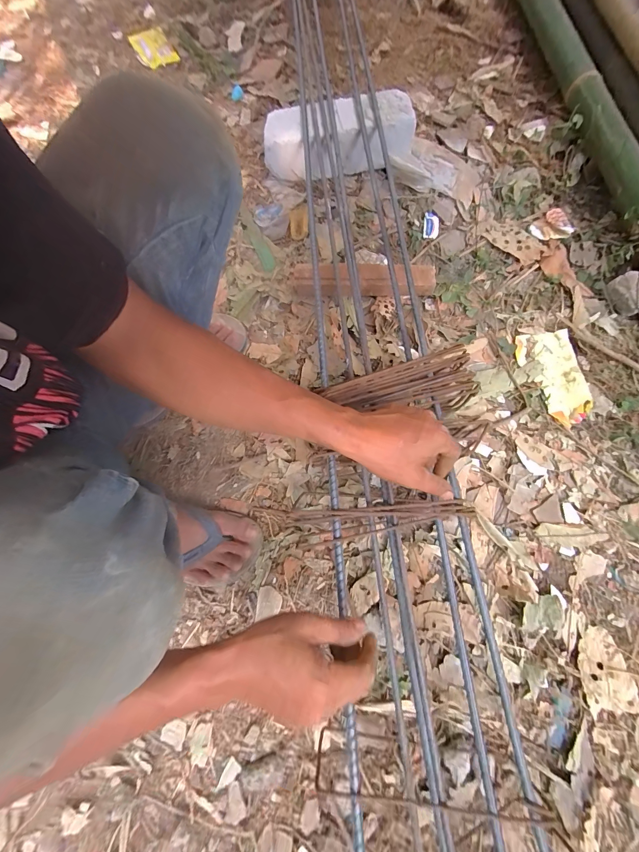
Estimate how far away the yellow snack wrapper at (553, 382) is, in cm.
59.7
